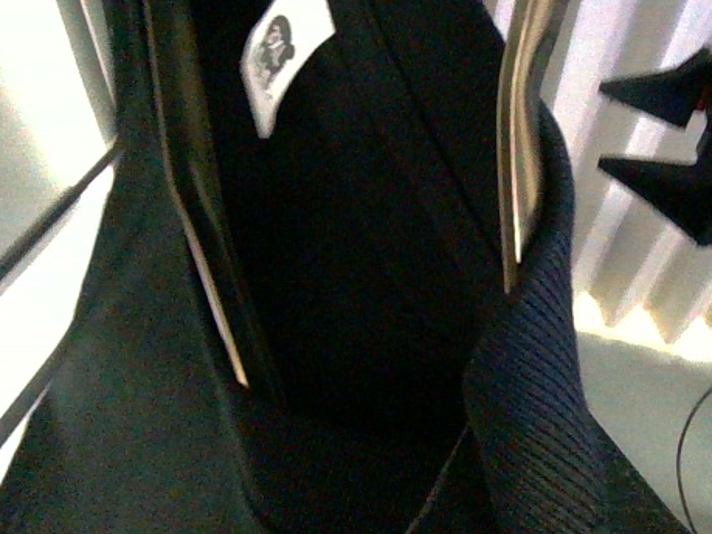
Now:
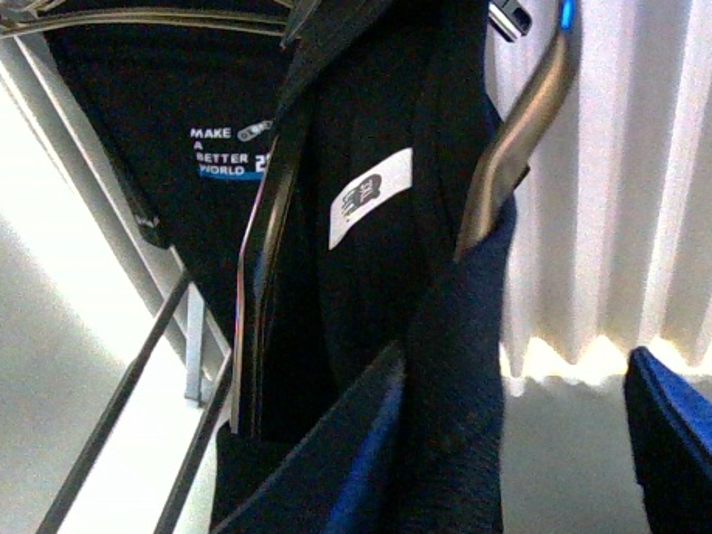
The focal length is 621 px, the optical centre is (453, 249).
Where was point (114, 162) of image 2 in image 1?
out of view
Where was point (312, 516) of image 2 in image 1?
on the gripper
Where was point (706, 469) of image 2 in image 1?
on the gripper
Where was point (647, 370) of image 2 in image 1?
on the gripper
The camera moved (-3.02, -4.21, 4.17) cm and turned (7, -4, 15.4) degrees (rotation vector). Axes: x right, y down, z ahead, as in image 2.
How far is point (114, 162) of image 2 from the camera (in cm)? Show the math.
Match in image 1: out of view, so can't triangulate
Estimated depth ~ 80.6 cm
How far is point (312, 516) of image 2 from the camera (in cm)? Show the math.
Match in image 1: it moves with the camera, so can't triangulate
Estimated depth ~ 6.5 cm
